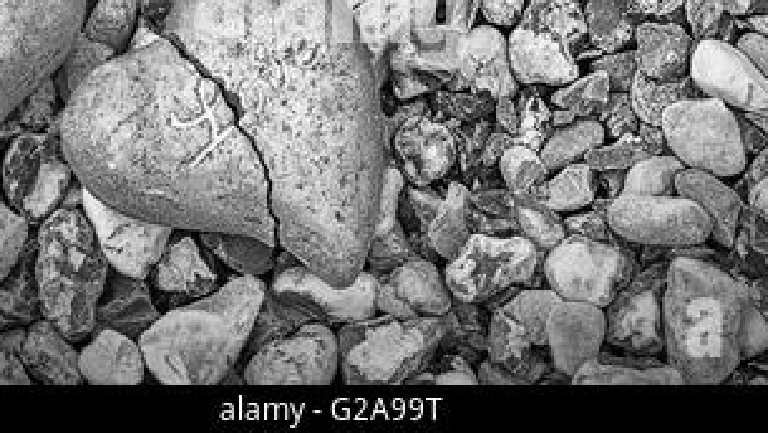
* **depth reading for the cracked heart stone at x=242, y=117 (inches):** 26.7
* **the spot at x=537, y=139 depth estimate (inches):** 27.8
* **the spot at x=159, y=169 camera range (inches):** 26.6
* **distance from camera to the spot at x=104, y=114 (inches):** 26.6
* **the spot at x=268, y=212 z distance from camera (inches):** 26.8
